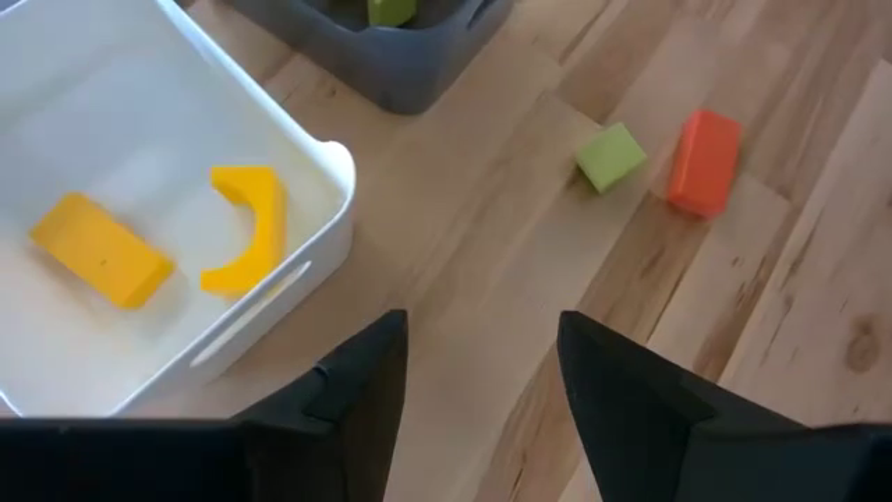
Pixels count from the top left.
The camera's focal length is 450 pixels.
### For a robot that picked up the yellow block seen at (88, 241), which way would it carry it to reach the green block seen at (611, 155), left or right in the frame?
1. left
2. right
2

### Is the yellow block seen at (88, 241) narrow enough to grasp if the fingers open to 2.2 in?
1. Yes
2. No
1

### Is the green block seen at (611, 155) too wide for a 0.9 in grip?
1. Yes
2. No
1

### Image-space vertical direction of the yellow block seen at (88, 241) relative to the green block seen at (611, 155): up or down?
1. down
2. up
1

